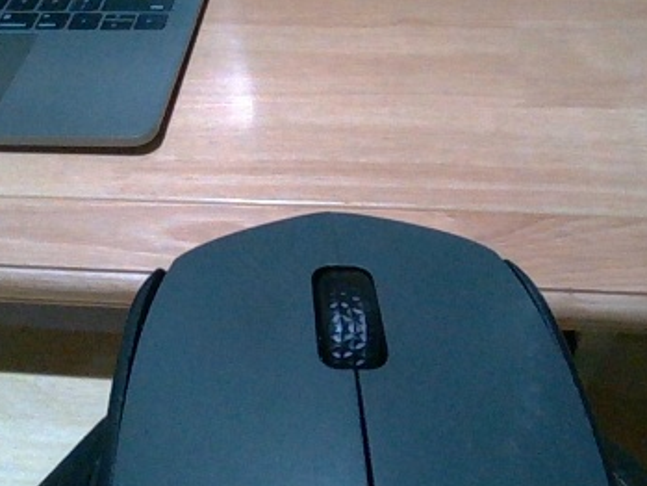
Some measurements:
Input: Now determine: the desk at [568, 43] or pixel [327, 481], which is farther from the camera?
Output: The desk at [568, 43]
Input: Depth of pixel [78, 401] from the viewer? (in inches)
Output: About 13.4 in
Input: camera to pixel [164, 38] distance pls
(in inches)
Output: About 15.3 in
